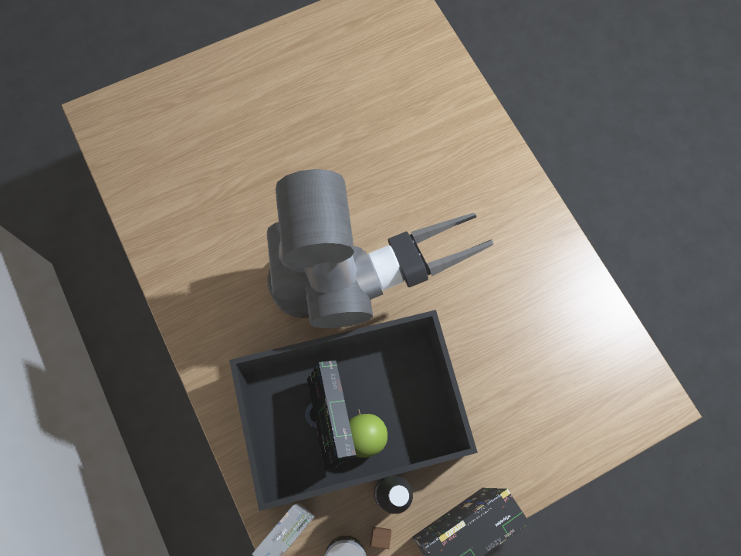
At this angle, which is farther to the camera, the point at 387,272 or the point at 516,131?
the point at 516,131

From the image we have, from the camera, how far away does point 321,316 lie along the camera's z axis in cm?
111.0

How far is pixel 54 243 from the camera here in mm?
2080

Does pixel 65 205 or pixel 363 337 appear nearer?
pixel 363 337

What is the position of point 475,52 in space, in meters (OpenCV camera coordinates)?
(0.369, -0.790, 2.337)

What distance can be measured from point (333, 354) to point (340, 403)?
15.2 centimetres

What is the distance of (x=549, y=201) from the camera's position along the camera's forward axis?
4.650 feet

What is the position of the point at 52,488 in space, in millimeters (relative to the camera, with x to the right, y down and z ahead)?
(-623, 412, 1308)

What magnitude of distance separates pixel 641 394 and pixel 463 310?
0.38 meters

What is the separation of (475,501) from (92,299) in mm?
1399

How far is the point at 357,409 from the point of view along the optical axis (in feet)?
4.18

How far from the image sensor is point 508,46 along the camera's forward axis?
234.8 cm

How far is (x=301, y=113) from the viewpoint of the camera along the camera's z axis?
145.9 cm

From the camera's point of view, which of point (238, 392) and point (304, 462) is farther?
point (304, 462)

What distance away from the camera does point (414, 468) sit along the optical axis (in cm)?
113.3

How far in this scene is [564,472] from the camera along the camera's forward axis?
1.25m

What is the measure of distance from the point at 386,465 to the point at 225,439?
30.4 centimetres

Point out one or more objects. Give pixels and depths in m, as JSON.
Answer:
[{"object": "box", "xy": [285, 532], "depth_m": 1.038}, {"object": "block", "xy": [380, 537], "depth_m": 1.173}]
